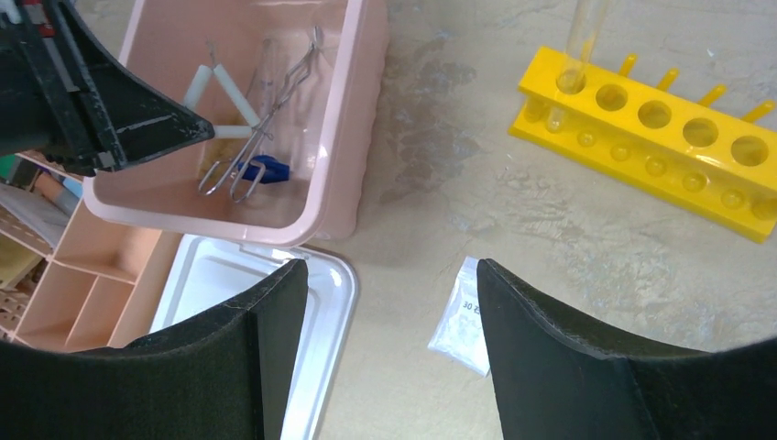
Current distance from fingertips to the white packet? (in metres)
About 0.247 m.
State the lateral offset of the pink tub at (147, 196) with respect to the gripper tips. (in metres)
Left: 0.224 m.
Forward gap along the tool axis between gripper tips and the pink tub? (in metres)
About 0.163 m.
